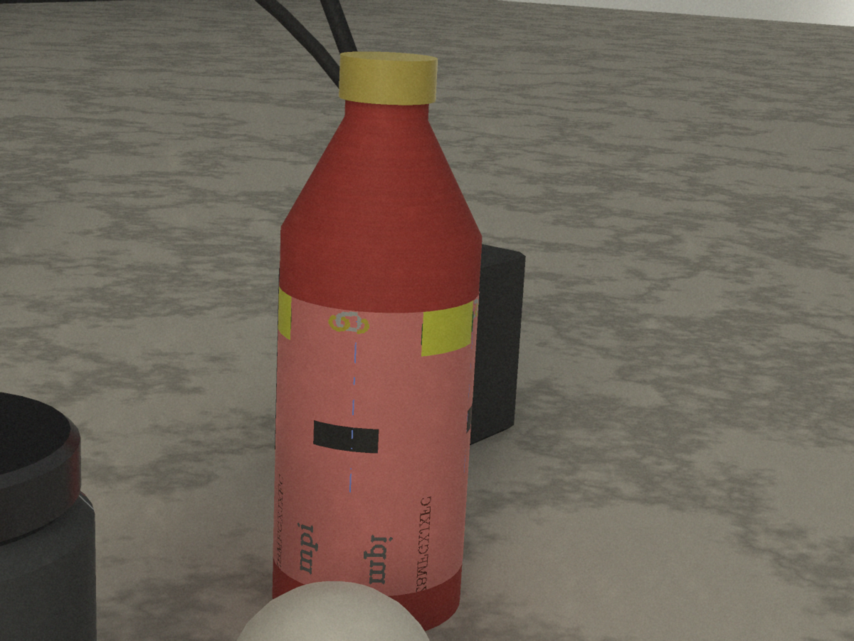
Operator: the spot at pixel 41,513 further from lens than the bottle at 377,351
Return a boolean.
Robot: False
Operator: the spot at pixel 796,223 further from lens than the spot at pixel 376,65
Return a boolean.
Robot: True
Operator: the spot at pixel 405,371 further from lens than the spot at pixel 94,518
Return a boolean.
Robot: True
